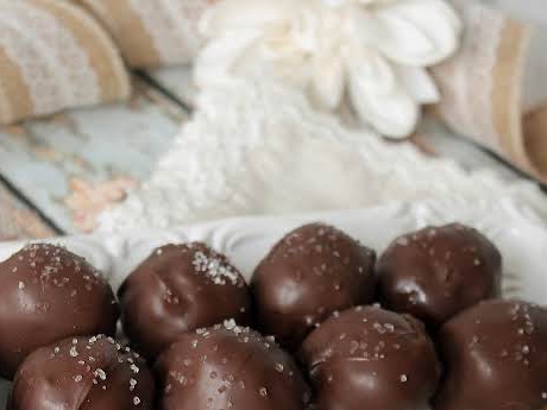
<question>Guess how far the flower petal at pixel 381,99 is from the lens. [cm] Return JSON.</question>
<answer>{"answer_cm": 50.0}</answer>
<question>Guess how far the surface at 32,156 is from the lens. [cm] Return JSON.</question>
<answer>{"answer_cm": 48.3}</answer>
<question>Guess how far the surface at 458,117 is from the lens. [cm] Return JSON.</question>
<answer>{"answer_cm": 50.6}</answer>
